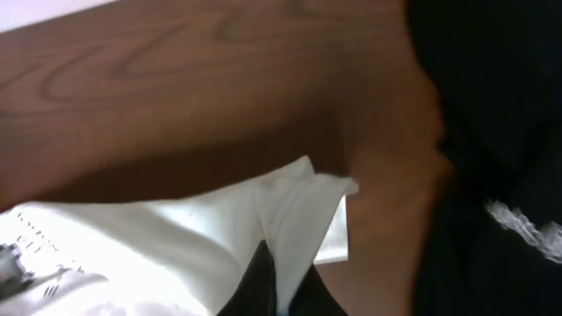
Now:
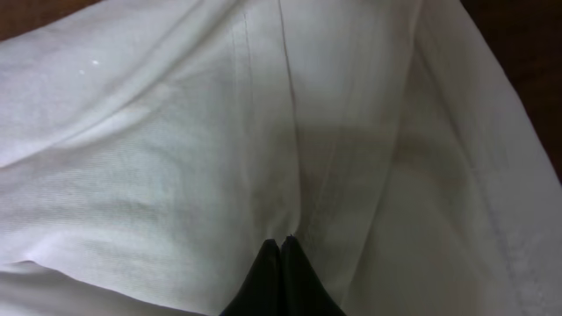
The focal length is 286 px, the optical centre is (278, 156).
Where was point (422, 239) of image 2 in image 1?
[349, 197]
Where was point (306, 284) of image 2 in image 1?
on the gripper
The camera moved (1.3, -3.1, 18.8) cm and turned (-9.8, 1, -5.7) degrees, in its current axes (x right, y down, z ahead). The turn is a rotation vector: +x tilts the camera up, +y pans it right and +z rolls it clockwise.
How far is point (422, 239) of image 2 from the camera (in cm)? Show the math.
In image 1: (349, 197)
Lens distortion: small
Corrected for the turn = (349, 197) rotated by (9.8, -1, 5.7) degrees = (341, 154)
Parallax in y = 154 − 239 = -85 px
Pixels from centre = 154 − 156 = -2 px
Depth = (focal length × move down − pixels from centre × move ahead) ÷ parallax = (286 × (-3.1) − (-2) × 18.8) ÷ (-85) = (-886.6 − (-37.6)) ÷ (-85) = -849 ÷ (-85) = 10.0 cm
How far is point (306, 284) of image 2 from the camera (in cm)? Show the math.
In image 1: it moves with the camera, so can't triangulate
Estimated depth ≈ 6.3 cm
